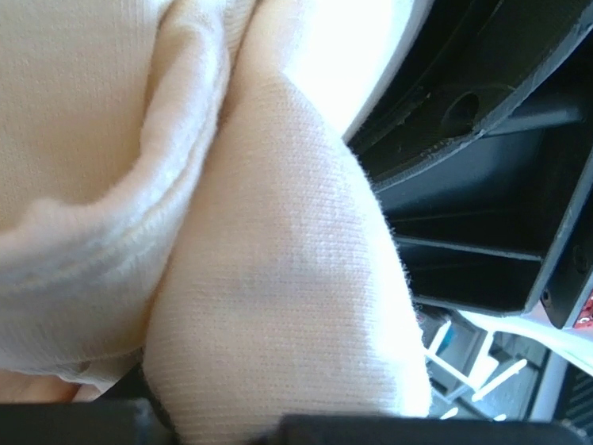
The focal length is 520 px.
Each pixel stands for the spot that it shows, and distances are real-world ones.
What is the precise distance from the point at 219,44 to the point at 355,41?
0.093 ft

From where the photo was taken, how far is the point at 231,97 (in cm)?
8.9

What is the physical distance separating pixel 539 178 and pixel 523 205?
1.1cm

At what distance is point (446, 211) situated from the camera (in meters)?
0.14

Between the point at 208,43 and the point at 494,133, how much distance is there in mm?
61

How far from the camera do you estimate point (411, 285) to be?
15.7cm

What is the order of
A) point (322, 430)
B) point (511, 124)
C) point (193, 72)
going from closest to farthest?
point (322, 430)
point (193, 72)
point (511, 124)

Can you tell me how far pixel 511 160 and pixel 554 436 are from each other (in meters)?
0.10

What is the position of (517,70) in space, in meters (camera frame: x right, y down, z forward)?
(0.039, -0.027, 0.099)

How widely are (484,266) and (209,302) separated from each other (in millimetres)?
104

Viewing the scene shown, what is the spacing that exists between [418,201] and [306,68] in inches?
2.33

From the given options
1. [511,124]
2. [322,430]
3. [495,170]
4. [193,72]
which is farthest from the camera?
[495,170]

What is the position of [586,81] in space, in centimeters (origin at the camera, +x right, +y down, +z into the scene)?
(5.3, -2.6, 10.3)

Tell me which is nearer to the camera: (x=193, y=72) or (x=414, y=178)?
(x=193, y=72)

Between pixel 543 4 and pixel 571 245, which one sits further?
pixel 571 245

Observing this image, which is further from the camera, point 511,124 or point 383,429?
point 511,124

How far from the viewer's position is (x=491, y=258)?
154 mm

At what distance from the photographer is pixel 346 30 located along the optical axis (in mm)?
100

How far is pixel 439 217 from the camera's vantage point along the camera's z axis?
14.4cm

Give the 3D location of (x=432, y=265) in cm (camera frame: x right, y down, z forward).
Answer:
(3.9, 1.3, 15.8)

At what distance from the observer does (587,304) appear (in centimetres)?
13.4

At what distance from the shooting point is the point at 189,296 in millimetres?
76

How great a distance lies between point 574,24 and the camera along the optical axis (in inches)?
3.52
